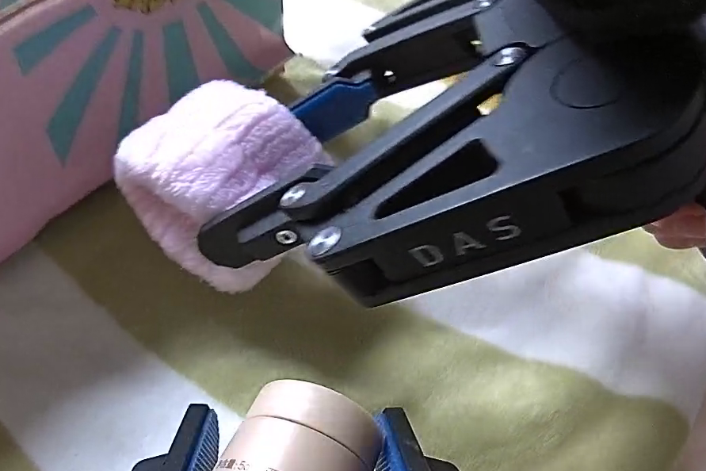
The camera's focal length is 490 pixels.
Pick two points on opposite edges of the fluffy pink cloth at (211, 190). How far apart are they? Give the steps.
Physical size: about 6.4 cm
Edges: (159, 243), (290, 113)
Size in the image = sqrt((290 - 159)^2 + (243 - 113)^2) = 185 px
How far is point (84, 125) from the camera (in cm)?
19.9
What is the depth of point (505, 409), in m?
0.16
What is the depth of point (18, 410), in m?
0.17
